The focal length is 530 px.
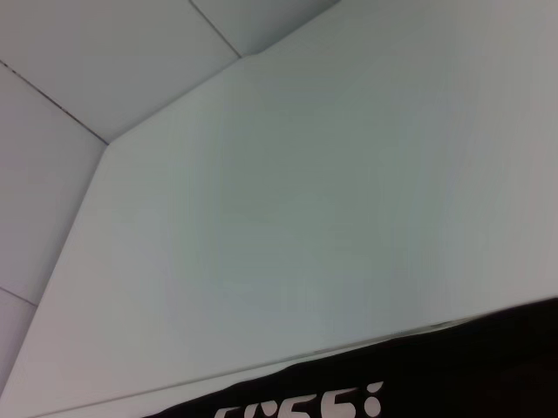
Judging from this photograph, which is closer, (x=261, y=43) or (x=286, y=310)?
(x=286, y=310)

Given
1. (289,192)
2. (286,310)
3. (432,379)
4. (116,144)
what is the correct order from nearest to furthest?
(432,379)
(286,310)
(289,192)
(116,144)

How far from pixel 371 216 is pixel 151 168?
1.696 feet

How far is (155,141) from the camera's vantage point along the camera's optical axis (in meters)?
0.963

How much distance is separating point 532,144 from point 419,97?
151 millimetres

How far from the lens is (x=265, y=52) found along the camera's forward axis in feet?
2.825

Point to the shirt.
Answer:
[488,366]

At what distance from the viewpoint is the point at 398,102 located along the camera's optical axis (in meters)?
0.574

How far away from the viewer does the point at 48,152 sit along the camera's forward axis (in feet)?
3.314

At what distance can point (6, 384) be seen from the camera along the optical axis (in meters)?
0.811

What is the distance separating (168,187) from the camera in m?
0.823

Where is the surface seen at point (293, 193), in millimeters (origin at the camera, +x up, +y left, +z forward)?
(19, -10, 604)

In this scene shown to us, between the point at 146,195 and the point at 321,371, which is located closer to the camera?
the point at 321,371

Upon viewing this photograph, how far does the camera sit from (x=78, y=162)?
106.0cm

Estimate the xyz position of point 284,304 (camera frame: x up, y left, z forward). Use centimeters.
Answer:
(-9.1, 0.0, 51.2)

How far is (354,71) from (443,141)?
20.7cm

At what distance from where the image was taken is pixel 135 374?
605 mm

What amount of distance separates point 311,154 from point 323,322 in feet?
0.745
